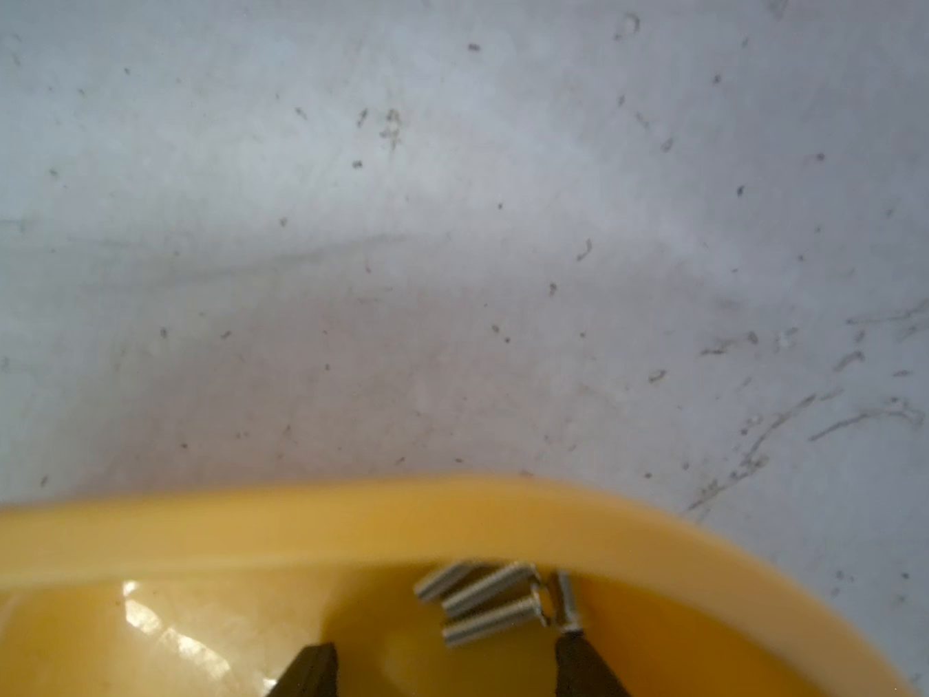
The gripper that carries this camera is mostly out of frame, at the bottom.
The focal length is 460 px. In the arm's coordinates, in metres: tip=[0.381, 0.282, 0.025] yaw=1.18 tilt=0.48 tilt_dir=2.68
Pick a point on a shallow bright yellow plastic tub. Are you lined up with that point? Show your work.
Shallow bright yellow plastic tub: pixel (35, 660)
Going straight down, the gripper lands at: (444, 655)
Gap right in the image ≈ -0.085 m
Gap up in the image ≈ -0.001 m
Image right, in the arm's axes = (cos(yaw), sin(yaw)) = (cos(1.18), sin(1.18)) = (0.381, 0.925)
Image up, in the arm's axes = (-sin(yaw), cos(yaw)) = (-0.925, 0.381)
Move = gap right × image right + gap up × image up = -0.085 × (0.381, 0.925) + (-0.001) × (-0.925, 0.381) = (-0.031, -0.079) m
Target = tip + move = (0.381, 0.282) + (-0.031, -0.079) = (0.350, 0.203) m
Length of the move = √((-0.031)² + (-0.079)²) = 0.085 m
Lined up (within 0.02 m)? 0.085 ≥ 0.02, so no
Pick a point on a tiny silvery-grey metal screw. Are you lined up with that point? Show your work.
Tiny silvery-grey metal screw: pixel (517, 572)
Going straight down, the gripper lands at: (444, 655)
Gap right in the image ≈ 0.016 m
Gap up in the image ≈ 0.017 m
Image right, in the arm's axes = (cos(yaw), sin(yaw)) = (cos(1.18), sin(1.18)) = (0.381, 0.925)
Image up, in the arm's axes = (-sin(yaw), cos(yaw)) = (-0.925, 0.381)
Move = gap right × image right + gap up × image up = 0.016 × (0.381, 0.925) + 0.017 × (-0.925, 0.381) = (-0.010, 0.021) m
Target = tip + move = (0.381, 0.282) + (-0.010, 0.021) = (0.371, 0.303) m
Length of the move = √((-0.010)² + 0.021²) = 0.023 m
Lined up (within 0.02 m)? 0.023 ≥ 0.02, so no
